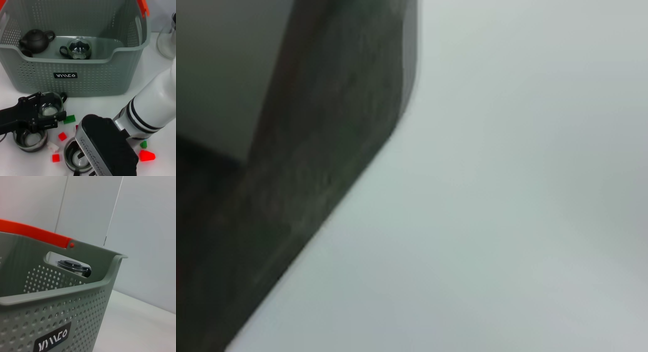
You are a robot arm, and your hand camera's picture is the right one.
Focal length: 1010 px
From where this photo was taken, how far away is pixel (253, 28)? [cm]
about 80cm

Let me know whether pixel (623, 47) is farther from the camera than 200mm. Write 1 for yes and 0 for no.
1

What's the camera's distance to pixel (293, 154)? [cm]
about 114cm

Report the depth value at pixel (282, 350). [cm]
about 22cm

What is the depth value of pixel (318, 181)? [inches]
about 45in

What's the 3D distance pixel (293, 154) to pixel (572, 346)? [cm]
about 92cm

